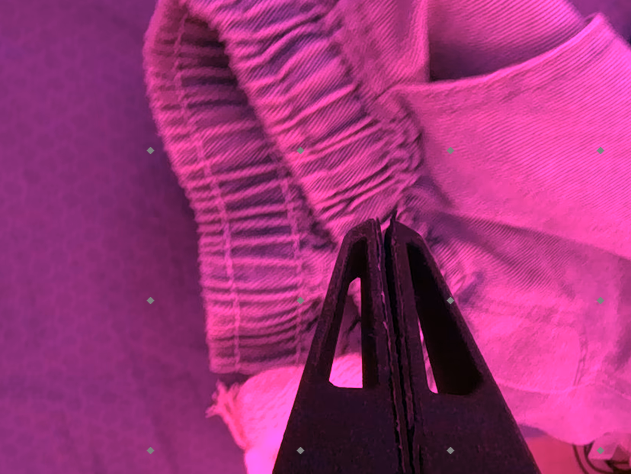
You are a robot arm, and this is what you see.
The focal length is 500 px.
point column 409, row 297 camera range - 3.7 inches
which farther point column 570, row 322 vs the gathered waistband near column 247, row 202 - point column 570, row 322
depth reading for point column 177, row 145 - 6.8 inches
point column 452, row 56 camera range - 6.2 inches
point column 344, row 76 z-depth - 6.3 inches
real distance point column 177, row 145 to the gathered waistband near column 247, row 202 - 1.2 inches
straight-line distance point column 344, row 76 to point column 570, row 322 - 6.6 inches
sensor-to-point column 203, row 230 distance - 7.2 inches
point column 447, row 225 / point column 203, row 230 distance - 3.8 inches
